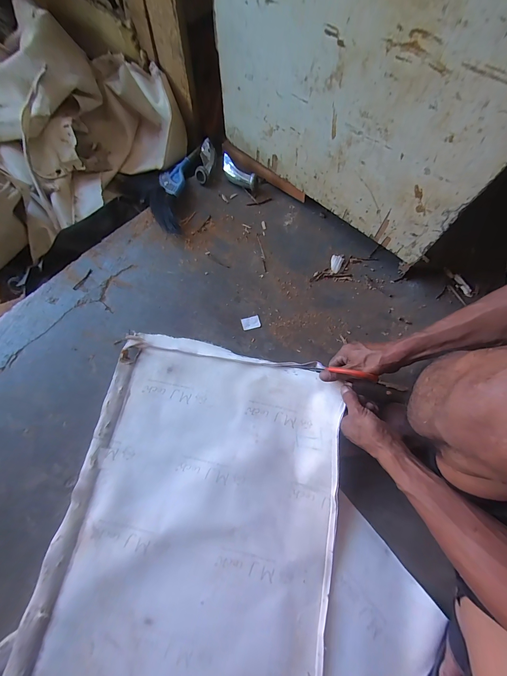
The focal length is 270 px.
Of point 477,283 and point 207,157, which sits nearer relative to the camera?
point 477,283

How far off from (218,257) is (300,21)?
0.419 meters

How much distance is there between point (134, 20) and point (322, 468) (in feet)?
3.448

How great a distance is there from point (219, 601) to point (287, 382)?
1.224 feet

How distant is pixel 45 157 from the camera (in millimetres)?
693

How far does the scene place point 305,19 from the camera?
428 mm

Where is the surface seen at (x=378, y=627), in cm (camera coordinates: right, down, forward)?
(20.0, 46.5, 43.3)

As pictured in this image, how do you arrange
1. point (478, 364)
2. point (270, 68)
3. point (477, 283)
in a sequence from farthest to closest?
point (477, 283)
point (270, 68)
point (478, 364)

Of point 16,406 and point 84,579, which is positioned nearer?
point 84,579

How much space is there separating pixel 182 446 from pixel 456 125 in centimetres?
68.6

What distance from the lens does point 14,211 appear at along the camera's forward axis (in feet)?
2.145

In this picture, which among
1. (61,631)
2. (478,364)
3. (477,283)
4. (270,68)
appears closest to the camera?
(478,364)

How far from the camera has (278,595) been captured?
1.460 feet

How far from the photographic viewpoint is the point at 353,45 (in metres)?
0.412

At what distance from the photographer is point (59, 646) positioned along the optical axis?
41.4cm

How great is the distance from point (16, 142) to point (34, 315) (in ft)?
1.514

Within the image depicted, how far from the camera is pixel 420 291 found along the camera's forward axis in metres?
0.656

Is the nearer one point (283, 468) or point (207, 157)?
point (283, 468)

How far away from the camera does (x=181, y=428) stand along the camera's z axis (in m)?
0.532

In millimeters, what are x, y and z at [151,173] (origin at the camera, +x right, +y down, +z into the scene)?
(-297, -480, 788)

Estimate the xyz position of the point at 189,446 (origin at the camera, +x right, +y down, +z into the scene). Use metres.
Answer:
(-0.123, 0.209, 0.520)

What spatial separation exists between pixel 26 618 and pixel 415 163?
0.965 m

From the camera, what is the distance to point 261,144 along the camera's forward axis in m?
0.671
